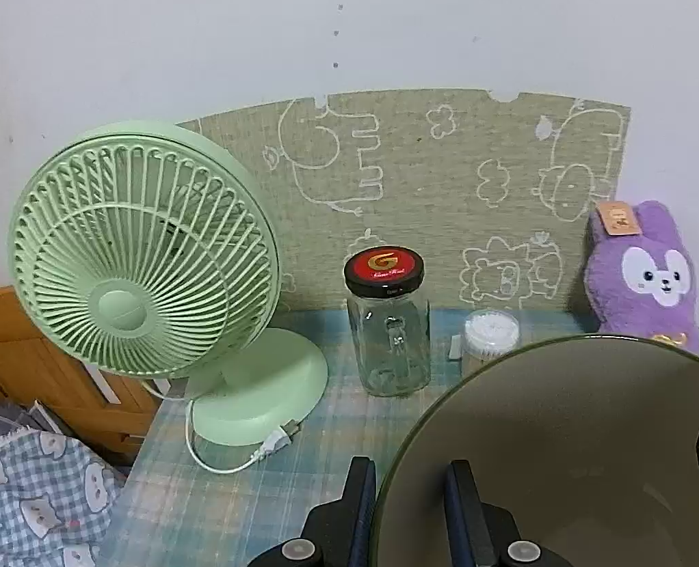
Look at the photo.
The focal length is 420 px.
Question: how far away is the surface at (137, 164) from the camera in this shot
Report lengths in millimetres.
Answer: 217 mm

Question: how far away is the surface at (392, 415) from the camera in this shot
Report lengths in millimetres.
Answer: 401 mm

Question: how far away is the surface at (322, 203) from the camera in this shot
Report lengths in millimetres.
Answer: 466 mm

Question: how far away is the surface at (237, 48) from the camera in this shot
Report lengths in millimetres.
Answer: 379 mm

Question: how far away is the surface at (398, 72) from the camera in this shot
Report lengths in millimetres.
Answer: 376 mm

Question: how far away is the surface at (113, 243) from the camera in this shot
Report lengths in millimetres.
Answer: 223 mm

